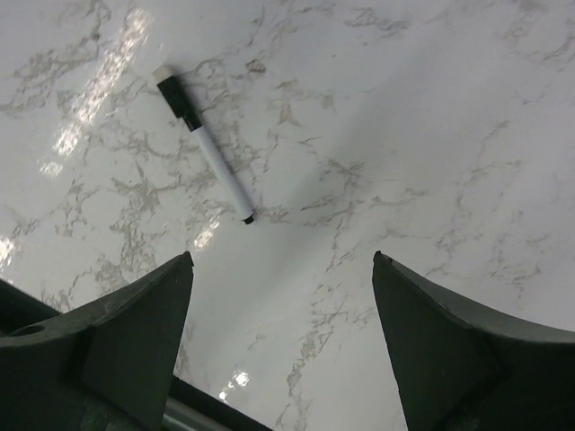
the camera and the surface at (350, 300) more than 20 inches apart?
no

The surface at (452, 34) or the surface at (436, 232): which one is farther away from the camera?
surface at (436, 232)

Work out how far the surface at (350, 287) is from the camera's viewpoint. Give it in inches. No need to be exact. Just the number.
11

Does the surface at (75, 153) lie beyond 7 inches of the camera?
yes

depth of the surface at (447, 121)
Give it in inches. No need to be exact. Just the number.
9

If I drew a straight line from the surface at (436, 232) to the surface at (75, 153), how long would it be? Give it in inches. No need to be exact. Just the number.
10

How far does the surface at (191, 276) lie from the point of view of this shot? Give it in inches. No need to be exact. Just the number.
6

